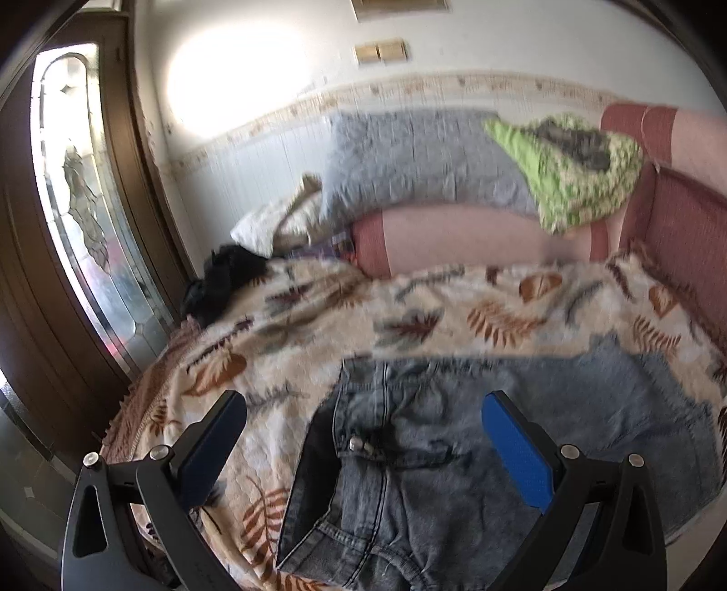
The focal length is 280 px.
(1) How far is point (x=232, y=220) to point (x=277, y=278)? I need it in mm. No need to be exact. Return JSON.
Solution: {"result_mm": 526}
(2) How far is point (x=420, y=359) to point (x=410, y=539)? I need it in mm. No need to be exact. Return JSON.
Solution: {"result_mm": 285}
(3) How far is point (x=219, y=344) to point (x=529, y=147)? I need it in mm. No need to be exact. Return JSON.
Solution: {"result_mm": 924}
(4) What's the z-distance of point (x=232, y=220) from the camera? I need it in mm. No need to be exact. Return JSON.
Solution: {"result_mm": 1083}
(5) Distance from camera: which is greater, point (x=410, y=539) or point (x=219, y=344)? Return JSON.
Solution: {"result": "point (x=219, y=344)"}
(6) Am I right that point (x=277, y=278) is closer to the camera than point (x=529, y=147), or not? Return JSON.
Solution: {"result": false}
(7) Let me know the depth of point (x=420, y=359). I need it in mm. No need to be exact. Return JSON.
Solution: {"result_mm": 445}
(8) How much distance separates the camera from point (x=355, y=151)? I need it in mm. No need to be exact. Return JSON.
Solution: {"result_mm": 694}
